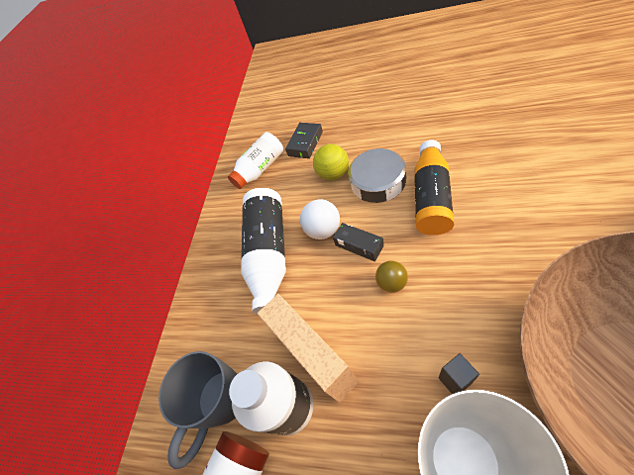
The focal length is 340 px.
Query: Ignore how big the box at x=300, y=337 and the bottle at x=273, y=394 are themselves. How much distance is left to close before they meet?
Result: 1.5 cm
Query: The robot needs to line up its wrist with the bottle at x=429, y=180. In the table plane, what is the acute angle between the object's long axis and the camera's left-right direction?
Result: 83 deg
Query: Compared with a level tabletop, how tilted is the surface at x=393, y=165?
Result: 0 deg
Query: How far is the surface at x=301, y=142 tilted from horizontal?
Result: 0 deg
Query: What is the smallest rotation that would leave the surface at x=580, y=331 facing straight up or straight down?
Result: 36 deg
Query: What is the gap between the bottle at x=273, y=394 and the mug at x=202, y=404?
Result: 1.6 cm
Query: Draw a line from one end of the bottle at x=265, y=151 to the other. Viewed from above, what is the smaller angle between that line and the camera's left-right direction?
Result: 52 deg
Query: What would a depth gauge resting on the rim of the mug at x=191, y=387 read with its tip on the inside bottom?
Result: 7.0 cm
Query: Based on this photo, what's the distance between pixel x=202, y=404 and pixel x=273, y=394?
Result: 15.9 cm
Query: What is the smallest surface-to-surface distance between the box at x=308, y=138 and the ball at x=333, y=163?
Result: 3.4 cm
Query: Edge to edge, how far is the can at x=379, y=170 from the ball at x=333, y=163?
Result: 0.5 cm
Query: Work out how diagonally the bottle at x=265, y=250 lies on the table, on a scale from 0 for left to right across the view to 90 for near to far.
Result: 84 deg
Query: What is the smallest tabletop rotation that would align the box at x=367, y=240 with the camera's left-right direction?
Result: 31 deg
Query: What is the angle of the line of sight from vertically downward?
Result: 35 deg
